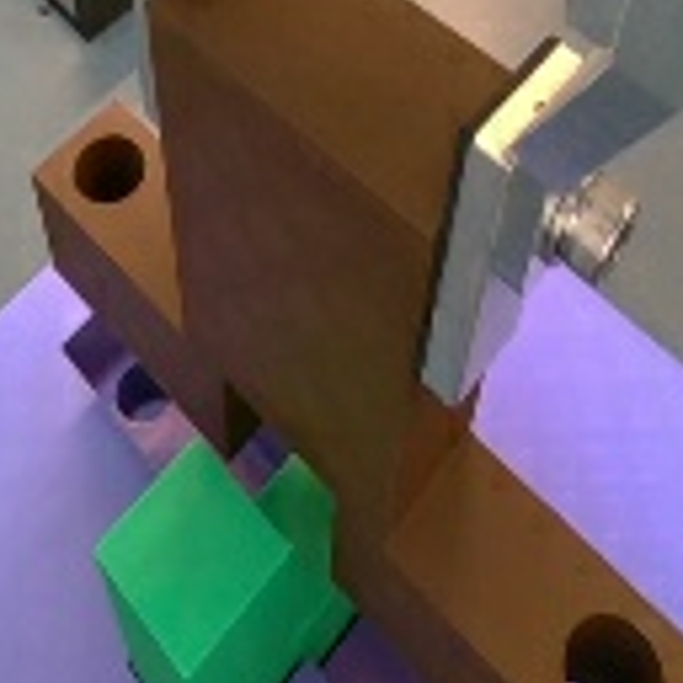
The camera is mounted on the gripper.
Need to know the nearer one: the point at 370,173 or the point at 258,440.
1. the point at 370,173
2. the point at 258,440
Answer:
1
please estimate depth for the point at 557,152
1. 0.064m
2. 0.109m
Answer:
2
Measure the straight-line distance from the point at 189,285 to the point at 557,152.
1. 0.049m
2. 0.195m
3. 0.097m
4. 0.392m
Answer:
3
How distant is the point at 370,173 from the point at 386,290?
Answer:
0.015m
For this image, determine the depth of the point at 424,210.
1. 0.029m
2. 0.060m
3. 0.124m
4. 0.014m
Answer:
3
